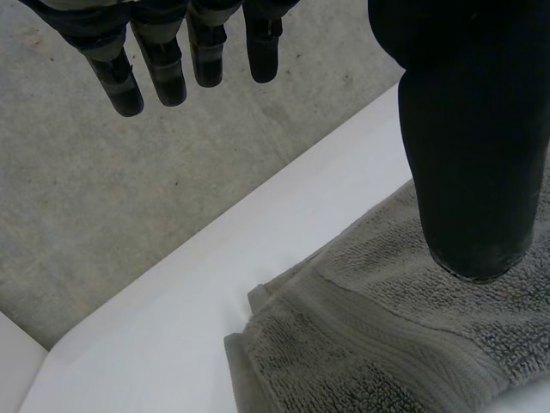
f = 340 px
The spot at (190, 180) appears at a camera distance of 25.4 inches.
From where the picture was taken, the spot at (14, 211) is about 21.8 inches away.
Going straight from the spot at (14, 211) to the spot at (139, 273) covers 9.0 inches.
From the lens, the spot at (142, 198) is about 24.4 inches away.
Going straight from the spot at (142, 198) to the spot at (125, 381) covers 12.8 inches.
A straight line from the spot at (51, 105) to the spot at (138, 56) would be 6.5 inches long.
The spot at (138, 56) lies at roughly 22.7 inches from the camera.
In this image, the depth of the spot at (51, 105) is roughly 21.5 inches.
